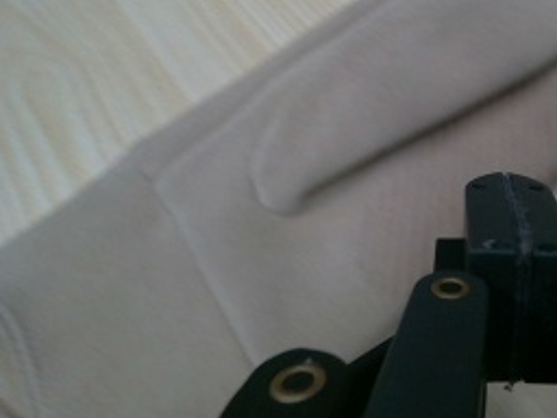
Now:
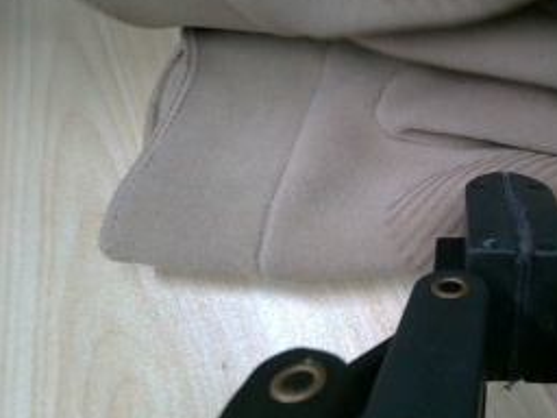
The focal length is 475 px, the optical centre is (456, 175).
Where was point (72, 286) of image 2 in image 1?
out of view
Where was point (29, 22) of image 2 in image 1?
out of view
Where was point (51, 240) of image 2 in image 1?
out of view
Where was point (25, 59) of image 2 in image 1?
out of view
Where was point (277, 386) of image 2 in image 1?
on the gripper
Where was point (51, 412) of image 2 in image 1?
out of view
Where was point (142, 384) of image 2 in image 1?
[35, 72]
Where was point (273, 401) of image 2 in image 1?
on the gripper
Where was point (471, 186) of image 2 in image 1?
on the gripper
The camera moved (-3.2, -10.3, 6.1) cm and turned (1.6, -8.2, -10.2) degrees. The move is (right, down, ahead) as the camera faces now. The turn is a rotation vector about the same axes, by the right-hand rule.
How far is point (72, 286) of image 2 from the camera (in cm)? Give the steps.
Same point in image 1: out of view, so can't triangulate
Depth by eye ≈ 12.9 cm
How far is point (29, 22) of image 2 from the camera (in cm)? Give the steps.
Same point in image 1: out of view, so can't triangulate
Depth by eye ≈ 18.6 cm
